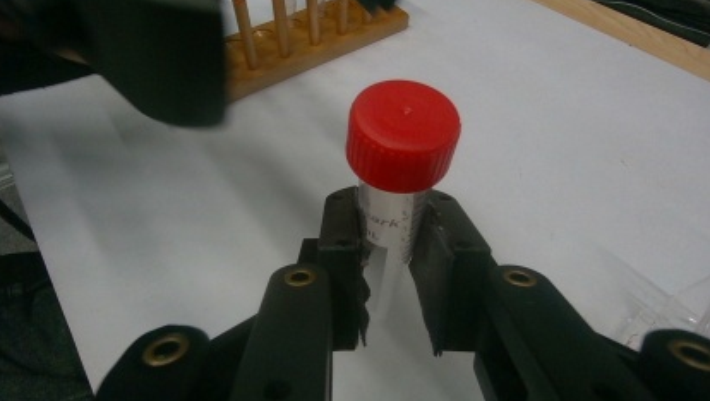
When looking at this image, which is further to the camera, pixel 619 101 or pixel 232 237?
pixel 619 101

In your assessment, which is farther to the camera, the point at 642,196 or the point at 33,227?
the point at 642,196

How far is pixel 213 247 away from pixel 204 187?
0.160 ft

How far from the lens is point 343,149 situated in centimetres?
27.8

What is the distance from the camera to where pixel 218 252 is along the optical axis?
0.740 ft

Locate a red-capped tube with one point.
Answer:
[400, 179]

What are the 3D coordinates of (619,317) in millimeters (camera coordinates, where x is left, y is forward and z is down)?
(-148, 208, 66)

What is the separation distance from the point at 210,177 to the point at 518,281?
233 millimetres

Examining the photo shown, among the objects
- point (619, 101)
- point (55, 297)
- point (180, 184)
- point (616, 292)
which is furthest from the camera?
point (619, 101)

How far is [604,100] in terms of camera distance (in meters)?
0.315

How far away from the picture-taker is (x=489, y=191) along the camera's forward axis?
0.258 metres

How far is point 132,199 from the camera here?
0.809ft

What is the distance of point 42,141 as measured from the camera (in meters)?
0.275

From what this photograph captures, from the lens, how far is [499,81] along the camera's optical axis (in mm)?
327

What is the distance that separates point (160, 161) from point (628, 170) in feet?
1.111

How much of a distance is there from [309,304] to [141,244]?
0.676 feet

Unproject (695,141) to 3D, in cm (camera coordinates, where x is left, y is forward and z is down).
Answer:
(-26.2, 28.8, -4.6)

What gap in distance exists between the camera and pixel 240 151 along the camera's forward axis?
0.274 meters
